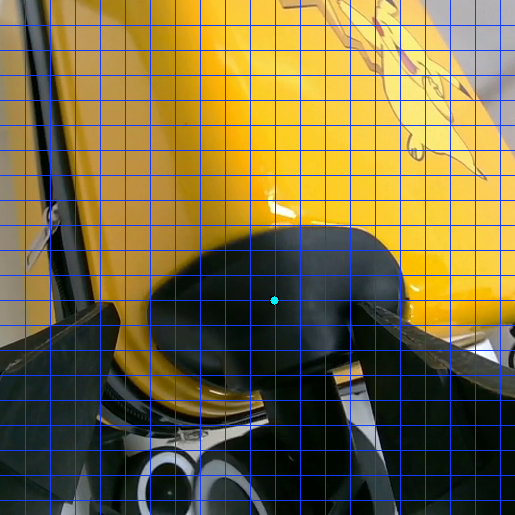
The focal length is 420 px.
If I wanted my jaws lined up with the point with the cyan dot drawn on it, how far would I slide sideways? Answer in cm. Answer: 1.4 cm to the right.
